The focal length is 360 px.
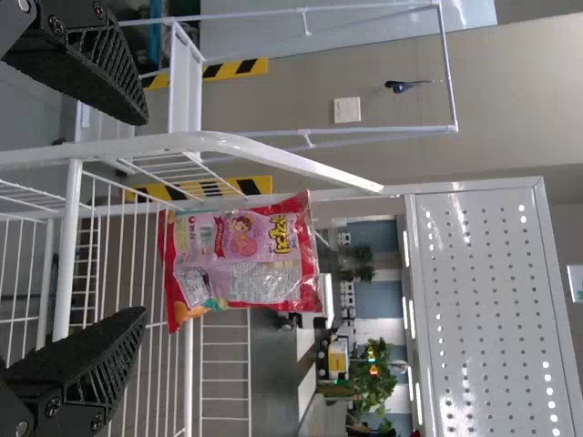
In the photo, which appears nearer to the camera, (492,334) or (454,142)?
(492,334)

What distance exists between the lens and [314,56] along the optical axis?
173.1 cm

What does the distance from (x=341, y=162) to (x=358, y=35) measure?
0.669 m

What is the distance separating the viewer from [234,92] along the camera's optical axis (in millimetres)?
1783

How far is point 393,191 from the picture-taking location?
534 mm

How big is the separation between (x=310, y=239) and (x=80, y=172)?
0.991ft

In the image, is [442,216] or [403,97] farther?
[403,97]

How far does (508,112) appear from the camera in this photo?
1493mm

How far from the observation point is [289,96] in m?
1.716

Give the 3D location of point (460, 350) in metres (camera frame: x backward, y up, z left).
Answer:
(-0.481, -0.185, -0.230)

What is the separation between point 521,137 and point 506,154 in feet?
0.318

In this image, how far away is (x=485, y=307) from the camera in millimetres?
485

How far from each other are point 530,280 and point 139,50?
2.142 metres

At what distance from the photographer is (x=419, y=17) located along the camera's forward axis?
1.688 m

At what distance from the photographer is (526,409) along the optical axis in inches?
17.99

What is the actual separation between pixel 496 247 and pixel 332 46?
5.029ft

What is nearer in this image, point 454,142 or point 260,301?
point 260,301

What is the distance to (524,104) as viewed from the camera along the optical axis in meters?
1.487

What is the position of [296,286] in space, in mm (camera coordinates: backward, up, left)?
(-498, -99, -8)

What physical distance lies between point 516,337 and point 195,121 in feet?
4.934

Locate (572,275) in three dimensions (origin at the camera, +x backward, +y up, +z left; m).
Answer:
(-2.143, -0.366, -1.705)
